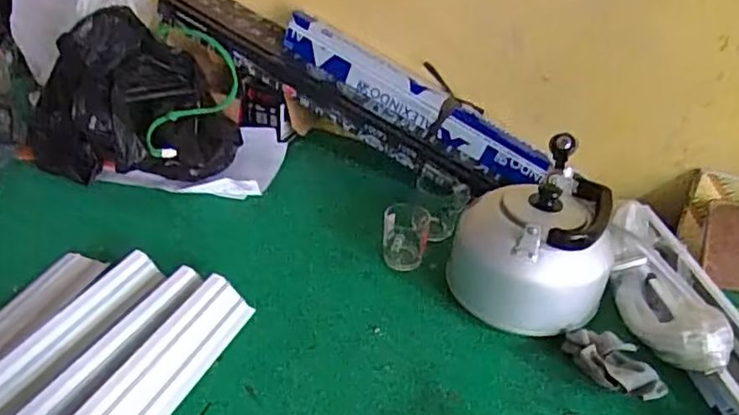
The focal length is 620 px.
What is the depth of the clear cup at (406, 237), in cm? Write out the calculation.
Endpoints: (406, 202), (406, 272)
Actual size ≈ 10.6 cm
Apparent size = 272 − 202 = 70 px
Distance from the camera = focal length × actual size / apparent size = 620 × 10.6 / 70 = 93.9 cm
